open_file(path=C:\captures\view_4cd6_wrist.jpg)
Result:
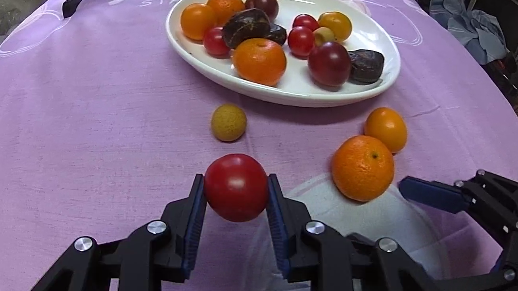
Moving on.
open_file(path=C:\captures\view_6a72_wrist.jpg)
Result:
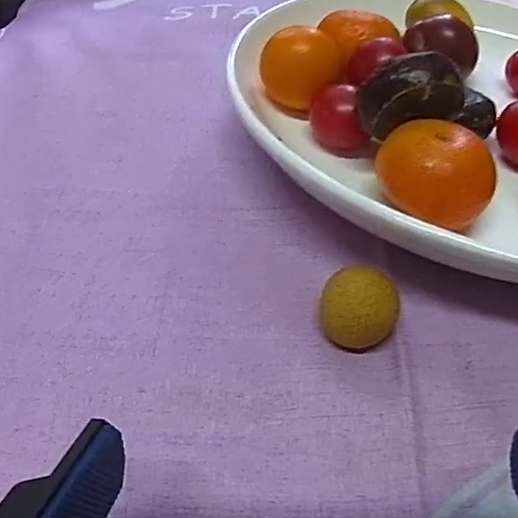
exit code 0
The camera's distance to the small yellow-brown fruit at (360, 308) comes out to 16.1 cm.
